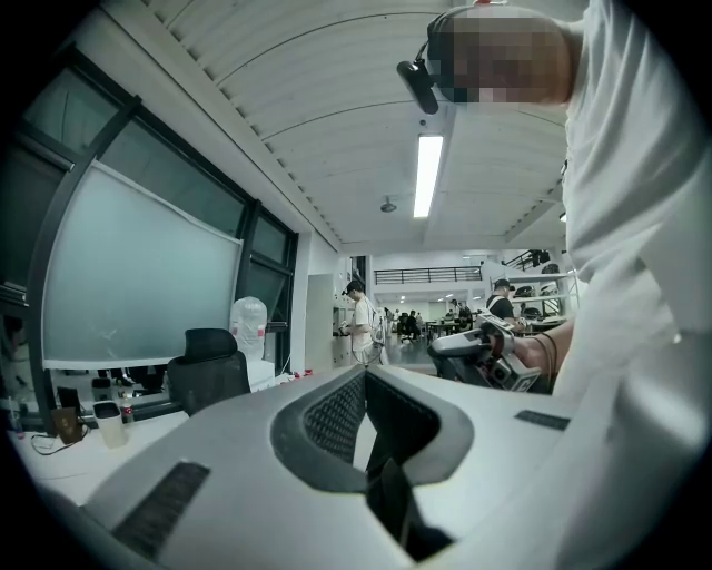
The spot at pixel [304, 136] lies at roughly one hundred twenty-nine centimetres from the camera.
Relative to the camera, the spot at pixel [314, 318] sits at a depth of two hundred thirty centimetres.
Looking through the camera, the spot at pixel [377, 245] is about three hundred sixty-three centimetres away.
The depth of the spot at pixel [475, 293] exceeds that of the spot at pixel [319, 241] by one hundred forty-seven centimetres.
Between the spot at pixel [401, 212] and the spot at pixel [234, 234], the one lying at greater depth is the spot at pixel [401, 212].
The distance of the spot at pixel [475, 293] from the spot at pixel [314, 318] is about four hundred fifty-nine centimetres.
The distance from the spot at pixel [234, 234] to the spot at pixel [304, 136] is one hundred thirty centimetres.
